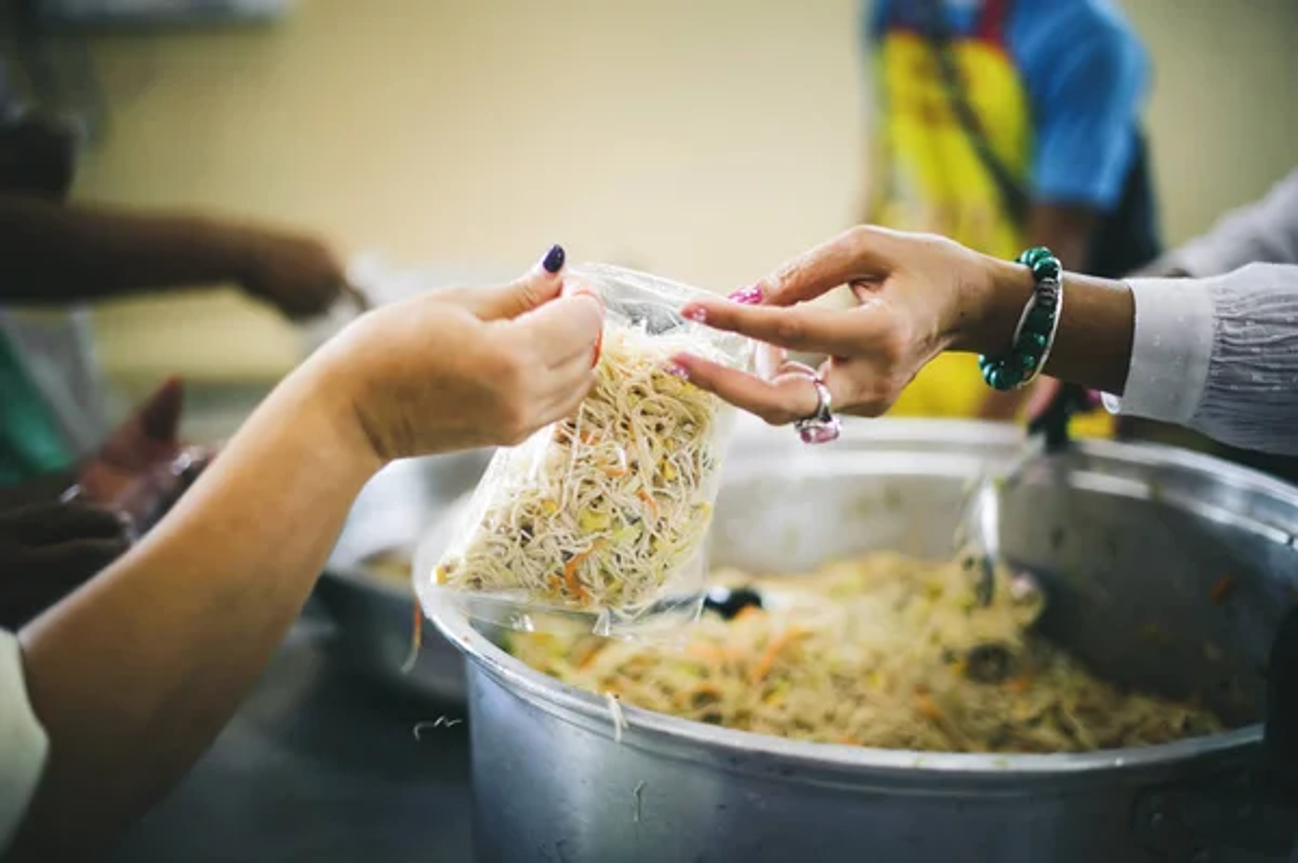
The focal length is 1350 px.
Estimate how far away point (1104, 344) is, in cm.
74.2
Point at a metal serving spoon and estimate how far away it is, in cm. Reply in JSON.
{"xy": [994, 485], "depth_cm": 99.1}
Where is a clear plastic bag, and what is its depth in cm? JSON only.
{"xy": [602, 485], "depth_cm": 69.4}
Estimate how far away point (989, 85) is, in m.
1.304
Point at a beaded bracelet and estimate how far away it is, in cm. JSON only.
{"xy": [1030, 325], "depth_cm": 72.8}
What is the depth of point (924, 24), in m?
1.336
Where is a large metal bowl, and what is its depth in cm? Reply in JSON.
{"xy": [390, 600], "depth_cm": 92.3}
